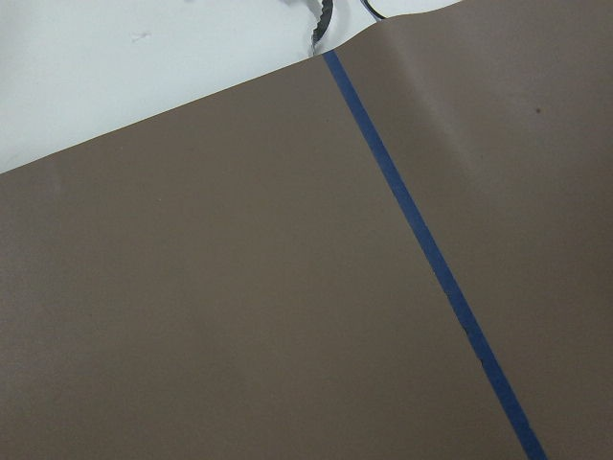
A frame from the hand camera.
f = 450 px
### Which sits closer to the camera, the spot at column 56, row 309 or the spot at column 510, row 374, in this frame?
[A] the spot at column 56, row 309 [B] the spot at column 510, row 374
[B]

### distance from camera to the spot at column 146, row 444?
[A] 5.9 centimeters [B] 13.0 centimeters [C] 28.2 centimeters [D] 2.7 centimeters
[C]

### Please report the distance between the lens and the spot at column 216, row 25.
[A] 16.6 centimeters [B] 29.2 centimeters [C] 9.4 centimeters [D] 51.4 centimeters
[D]

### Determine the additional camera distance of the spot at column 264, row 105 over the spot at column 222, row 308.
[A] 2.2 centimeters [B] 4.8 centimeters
[B]

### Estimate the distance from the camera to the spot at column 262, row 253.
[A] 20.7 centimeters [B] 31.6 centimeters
[B]

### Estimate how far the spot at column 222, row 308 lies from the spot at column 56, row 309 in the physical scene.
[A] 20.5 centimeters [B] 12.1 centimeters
[B]

